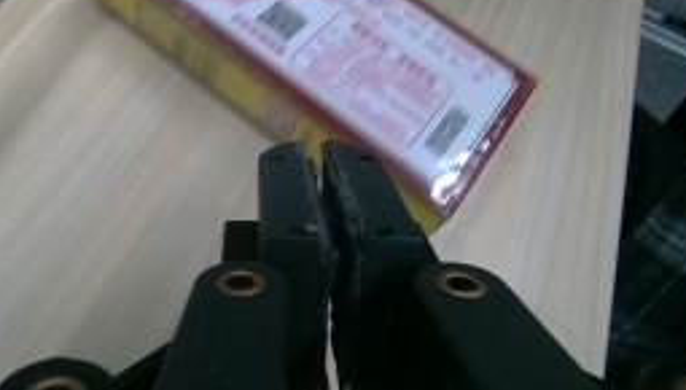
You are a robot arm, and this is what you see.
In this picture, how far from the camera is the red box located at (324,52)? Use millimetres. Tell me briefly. That's 157 mm.
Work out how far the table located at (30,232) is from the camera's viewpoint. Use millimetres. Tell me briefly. 135 mm from the camera.
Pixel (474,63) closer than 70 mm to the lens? No.
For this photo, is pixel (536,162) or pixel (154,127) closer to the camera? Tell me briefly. Pixel (154,127) is in front.
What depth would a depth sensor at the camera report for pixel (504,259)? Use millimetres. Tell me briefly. Depth: 174 mm.
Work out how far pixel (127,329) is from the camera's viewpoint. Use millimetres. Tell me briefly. Close to 133 mm.
